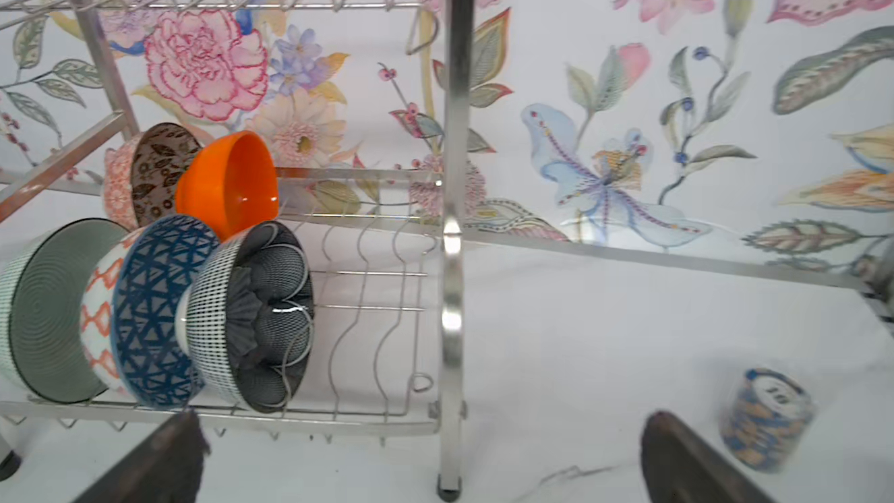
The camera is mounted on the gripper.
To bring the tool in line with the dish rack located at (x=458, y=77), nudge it right.
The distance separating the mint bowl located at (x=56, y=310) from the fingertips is 29 cm.
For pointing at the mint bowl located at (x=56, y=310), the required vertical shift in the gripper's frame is down.
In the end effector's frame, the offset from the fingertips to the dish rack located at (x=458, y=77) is 2 cm to the right, 3 cm up and 16 cm forward.
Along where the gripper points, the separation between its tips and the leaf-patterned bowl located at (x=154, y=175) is 33 cm.
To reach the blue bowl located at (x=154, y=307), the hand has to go left.
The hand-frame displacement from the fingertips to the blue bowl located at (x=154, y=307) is 16 cm to the left, 9 cm down and 14 cm forward.
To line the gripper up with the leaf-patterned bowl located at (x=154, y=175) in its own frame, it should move 26 cm to the left and 10 cm down.
